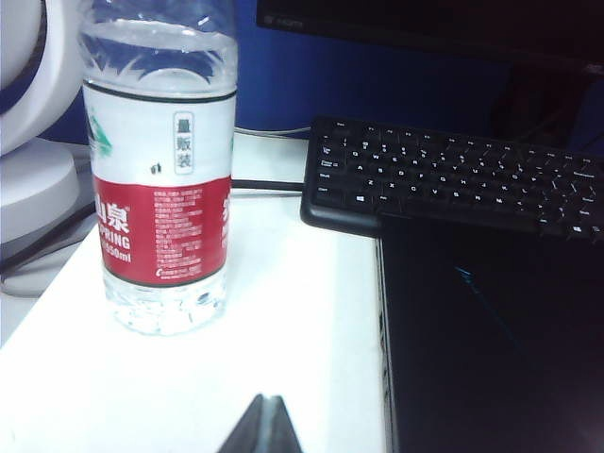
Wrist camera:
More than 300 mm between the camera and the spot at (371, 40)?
Yes.
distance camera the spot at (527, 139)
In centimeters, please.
Around 45.7 cm.
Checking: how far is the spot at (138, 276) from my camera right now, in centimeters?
Around 20.4 cm.
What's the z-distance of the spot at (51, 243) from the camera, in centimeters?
Around 31.5 cm.
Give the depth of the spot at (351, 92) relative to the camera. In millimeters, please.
Around 516 mm.
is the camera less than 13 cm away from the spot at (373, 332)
No.
